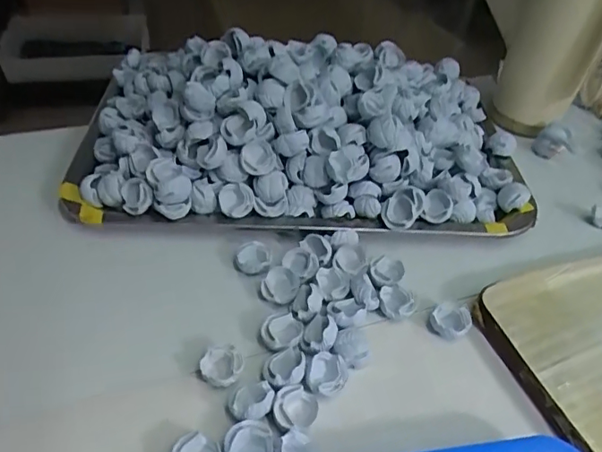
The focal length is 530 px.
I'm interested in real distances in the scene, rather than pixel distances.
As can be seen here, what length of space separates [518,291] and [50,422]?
0.942 ft

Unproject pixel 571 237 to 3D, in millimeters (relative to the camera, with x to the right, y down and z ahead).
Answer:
(208, 9, 403)

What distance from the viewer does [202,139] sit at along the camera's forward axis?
0.365m

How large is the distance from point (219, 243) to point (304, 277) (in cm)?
6.8

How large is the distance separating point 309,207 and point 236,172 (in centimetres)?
5.7

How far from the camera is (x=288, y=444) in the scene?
0.852ft

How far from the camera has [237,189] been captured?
0.369 m

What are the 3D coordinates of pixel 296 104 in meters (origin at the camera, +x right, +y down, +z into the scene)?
(-0.004, -0.086, 0.375)

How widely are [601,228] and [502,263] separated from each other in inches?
4.20

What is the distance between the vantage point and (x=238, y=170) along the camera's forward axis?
1.205 ft

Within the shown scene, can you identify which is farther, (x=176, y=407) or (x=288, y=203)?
(x=288, y=203)

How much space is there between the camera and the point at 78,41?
6.383ft

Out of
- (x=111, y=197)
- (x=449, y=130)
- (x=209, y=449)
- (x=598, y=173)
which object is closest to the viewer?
(x=209, y=449)

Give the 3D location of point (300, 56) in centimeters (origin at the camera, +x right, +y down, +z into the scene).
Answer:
(0.0, -13.4, 41.5)

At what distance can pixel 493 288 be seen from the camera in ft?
1.127

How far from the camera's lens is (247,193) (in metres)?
0.366

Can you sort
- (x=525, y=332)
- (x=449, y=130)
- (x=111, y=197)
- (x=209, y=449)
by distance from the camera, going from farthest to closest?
1. (x=449, y=130)
2. (x=111, y=197)
3. (x=525, y=332)
4. (x=209, y=449)

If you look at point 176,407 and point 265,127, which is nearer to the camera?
point 176,407

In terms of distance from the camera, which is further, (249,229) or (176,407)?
(249,229)

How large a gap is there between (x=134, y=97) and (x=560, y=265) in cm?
35.1

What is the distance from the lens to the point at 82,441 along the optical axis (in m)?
0.261

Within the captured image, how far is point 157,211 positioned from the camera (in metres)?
0.356

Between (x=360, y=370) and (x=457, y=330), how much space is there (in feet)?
0.220
